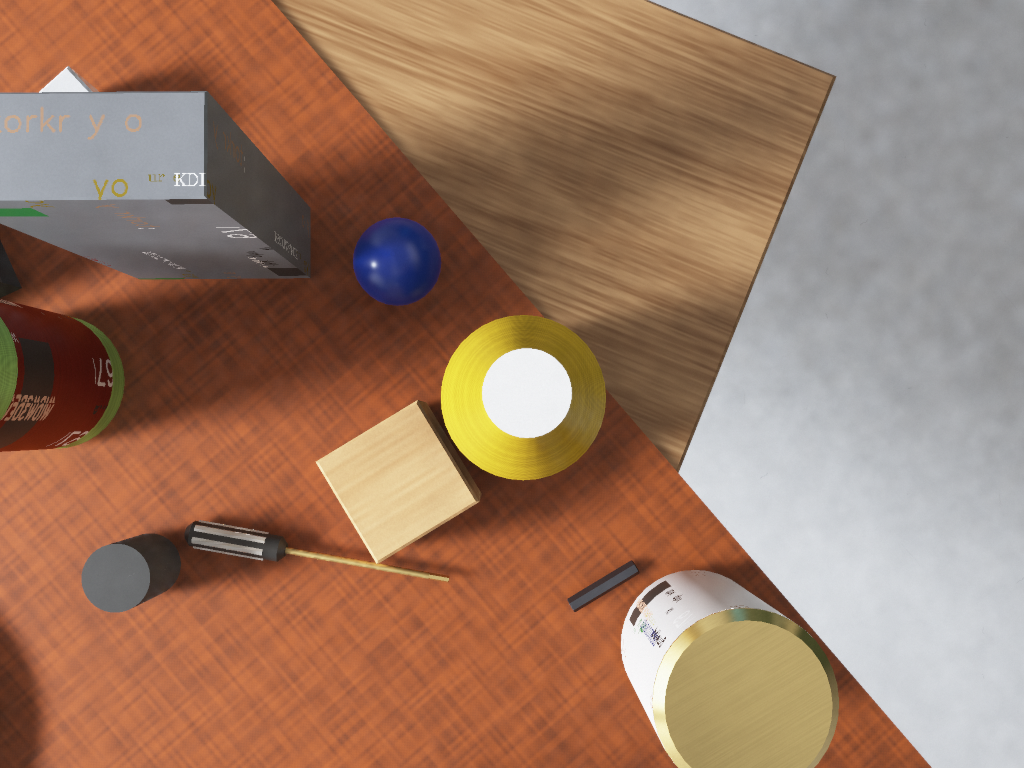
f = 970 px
| closer to camera (the screwdriver at [274, 548] vs the can at [728, 676]) | the can |
| the can at [728, 676] → the screwdriver at [274, 548] length | 0.226 m |
| 3D dist the box at [149, 186] to the block at [399, 480] | 0.174 m |
| further back: the surface at [126, 536] or the box at [149, 186] | the surface at [126, 536] |
| estimated depth of the block at [399, 480] | 0.437 m |
